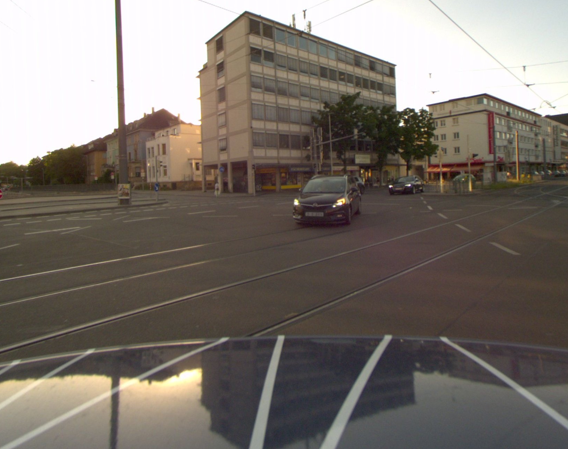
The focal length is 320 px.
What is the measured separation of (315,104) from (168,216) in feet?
96.9

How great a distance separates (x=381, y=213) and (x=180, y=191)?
37.5 m

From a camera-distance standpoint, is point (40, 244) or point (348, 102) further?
point (348, 102)

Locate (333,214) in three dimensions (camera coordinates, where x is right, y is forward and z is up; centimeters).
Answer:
(158, 1010, 38)

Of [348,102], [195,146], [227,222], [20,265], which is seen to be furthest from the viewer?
[195,146]

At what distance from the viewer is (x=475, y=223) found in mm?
10278

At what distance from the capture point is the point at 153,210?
56.5 feet

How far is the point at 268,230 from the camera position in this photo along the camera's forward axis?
407 inches

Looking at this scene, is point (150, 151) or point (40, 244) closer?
point (40, 244)

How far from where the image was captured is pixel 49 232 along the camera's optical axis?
1123 centimetres

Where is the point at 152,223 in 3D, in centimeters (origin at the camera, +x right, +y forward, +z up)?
(-508, 1232, 8)

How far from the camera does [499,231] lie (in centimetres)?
884

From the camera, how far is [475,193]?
22447 millimetres

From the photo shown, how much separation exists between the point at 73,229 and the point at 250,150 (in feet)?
77.0

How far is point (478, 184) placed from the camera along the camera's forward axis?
90.3 feet

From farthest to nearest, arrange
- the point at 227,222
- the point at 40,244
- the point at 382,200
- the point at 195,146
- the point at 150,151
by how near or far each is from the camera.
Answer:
1. the point at 150,151
2. the point at 195,146
3. the point at 382,200
4. the point at 227,222
5. the point at 40,244

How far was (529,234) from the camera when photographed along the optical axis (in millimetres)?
8294

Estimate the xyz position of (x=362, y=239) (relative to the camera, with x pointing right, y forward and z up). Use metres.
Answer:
(2.04, 8.45, -0.34)

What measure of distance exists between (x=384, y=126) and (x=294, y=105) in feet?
39.2

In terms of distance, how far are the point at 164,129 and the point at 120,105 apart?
42.3 m

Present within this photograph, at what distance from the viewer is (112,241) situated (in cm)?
921

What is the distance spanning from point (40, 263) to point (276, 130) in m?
30.3

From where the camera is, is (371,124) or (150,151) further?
(150,151)
